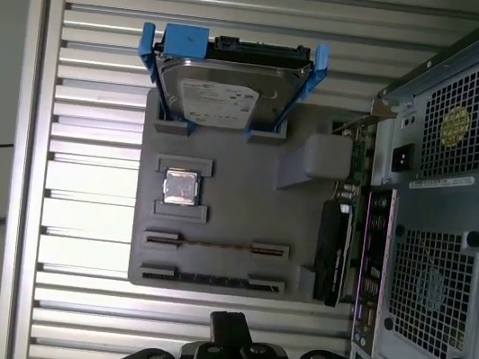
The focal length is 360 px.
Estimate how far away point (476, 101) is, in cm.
25.7
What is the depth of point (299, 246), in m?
0.37
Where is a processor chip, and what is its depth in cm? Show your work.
Pixel: (181, 183)
Edges: (163, 185), (198, 189)
Size in the image = sqrt((198 - 163)^2 + (189 - 185)^2) = 35 px
Physical size ≈ 3.6 cm
Distance from the camera = focal length * physical size / size in the image = 360 * 3.6 / 35 = 37.0 cm
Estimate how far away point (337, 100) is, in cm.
37.6
